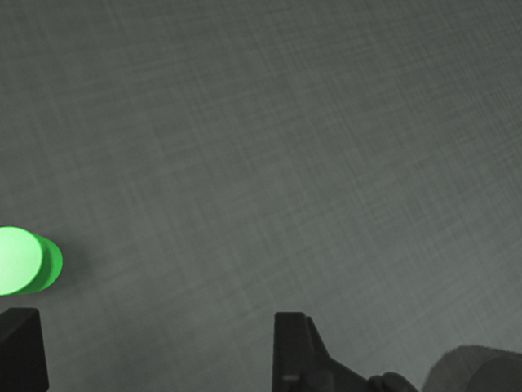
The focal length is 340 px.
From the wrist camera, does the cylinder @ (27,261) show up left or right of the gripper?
Relative to the gripper, the cylinder @ (27,261) is on the left.
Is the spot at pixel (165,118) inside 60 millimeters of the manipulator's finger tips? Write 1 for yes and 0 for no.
0
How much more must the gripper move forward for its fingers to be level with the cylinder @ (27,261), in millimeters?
Ignoring sideways offset, the cylinder @ (27,261) is ahead of the fingertips along the approach axis by 31 millimeters.
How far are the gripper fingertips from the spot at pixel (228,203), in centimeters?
The straight-line distance between the gripper tips and the spot at pixel (228,203) is 9.1 centimeters.
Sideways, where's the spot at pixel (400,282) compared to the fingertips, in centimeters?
The side offset from the fingertips to the spot at pixel (400,282) works out to 10.8 centimeters right.
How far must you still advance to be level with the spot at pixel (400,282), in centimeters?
The gripper's remaining advance to be level with the spot at pixel (400,282) is 9.4 centimeters.
